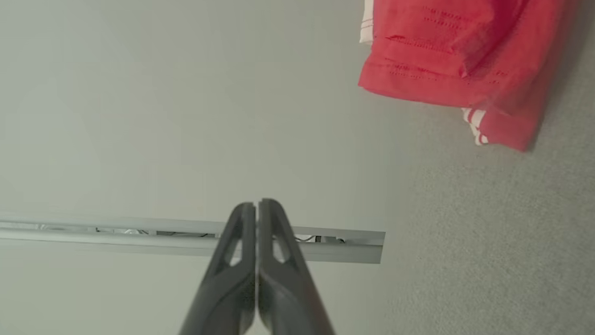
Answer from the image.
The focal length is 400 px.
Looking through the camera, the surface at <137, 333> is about 0.816m away.
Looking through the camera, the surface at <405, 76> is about 0.252m away.
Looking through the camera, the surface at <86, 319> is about 0.801m away.
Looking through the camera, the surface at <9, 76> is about 0.677m away.
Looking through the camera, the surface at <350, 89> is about 0.729m away.
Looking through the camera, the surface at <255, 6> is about 0.685m away.
